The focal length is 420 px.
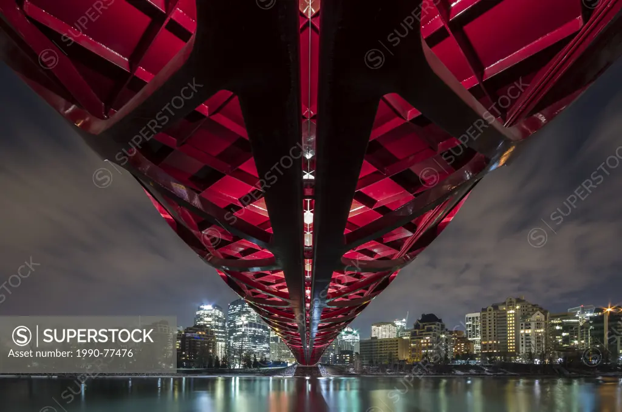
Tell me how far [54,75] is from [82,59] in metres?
0.49

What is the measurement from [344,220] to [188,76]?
17.7ft

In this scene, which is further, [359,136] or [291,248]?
[291,248]

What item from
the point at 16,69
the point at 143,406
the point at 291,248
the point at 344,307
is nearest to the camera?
the point at 16,69

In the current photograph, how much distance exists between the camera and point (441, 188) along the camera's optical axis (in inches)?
334

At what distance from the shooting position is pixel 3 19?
5.04 metres

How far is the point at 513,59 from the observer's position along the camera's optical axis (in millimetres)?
6113

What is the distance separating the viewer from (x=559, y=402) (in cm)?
2992

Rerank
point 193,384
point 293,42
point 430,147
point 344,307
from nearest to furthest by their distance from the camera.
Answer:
point 293,42, point 430,147, point 344,307, point 193,384

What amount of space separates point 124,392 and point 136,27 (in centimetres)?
5261

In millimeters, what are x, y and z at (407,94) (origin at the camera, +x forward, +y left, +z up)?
(5066, -1179, 1356)

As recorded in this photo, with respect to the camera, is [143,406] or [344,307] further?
[143,406]

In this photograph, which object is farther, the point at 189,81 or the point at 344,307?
the point at 344,307

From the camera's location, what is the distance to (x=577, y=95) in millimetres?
5711

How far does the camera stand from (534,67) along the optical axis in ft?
20.0

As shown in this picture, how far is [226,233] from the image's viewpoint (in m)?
13.6

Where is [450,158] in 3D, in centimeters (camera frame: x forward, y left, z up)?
(867, -290, 98)

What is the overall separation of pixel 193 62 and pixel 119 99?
8.90 ft

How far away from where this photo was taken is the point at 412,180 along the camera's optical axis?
10.2m

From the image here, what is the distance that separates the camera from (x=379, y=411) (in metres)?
23.3

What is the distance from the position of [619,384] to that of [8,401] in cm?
6857

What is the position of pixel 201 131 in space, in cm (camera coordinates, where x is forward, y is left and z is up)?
(811, 214, 145)

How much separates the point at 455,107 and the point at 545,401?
109 feet
